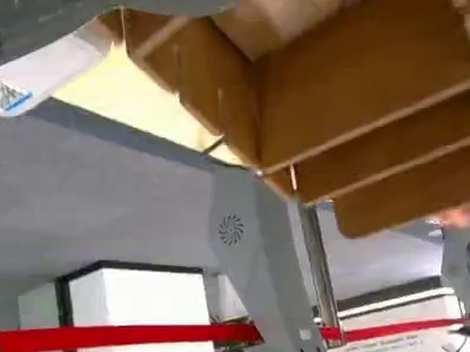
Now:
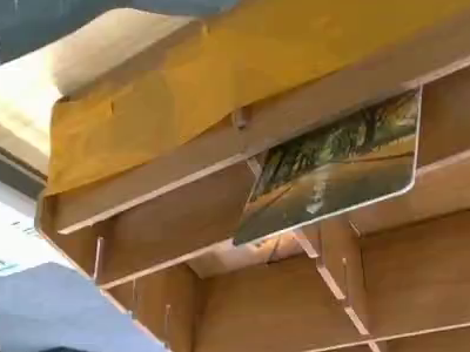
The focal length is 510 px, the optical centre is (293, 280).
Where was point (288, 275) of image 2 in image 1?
[367, 19]
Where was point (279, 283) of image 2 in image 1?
[355, 33]
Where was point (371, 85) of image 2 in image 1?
out of view
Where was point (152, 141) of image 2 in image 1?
out of view
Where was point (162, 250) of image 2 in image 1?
out of view
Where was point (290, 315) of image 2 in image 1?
[379, 66]
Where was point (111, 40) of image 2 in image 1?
out of view
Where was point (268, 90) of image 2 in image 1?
out of view
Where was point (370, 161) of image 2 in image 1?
out of view
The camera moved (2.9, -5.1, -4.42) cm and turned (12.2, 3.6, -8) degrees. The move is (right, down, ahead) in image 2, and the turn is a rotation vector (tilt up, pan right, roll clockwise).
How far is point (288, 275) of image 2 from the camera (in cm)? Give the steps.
In image 1: (367, 19)
Lens distortion: small
Without the rotation = (367, 19) rotated by (-12.2, -3.6, 8) degrees = (355, 155)
Disparity in y = 155 - 275 = -120 px
Pixels from centre = 155 - 280 = -125 px
Depth = (focal length * move down - pixels from centre * move ahead) / disparity = (510 * (-5.1) - (-125) * (-4.42)) / (-120) = (-2601 - 552.5) / (-120) = -3153.5 / (-120) = 26.3 cm
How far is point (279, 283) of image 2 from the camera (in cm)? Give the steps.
In image 1: (355, 33)
Lens distortion: small
Without the rotation = (355, 33) rotated by (-12.2, -3.6, 8) degrees = (343, 165)
Disparity in y = 165 - 283 = -118 px
Pixels from centre = 165 - 280 = -115 px
Depth = (focal length * move down - pixels from centre * move ahead) / disparity = (510 * (-5.1) - (-115) * (-4.42)) / (-118) = (-2601 - 508.3) / (-118) = -3109.3 / (-118) = 26.4 cm
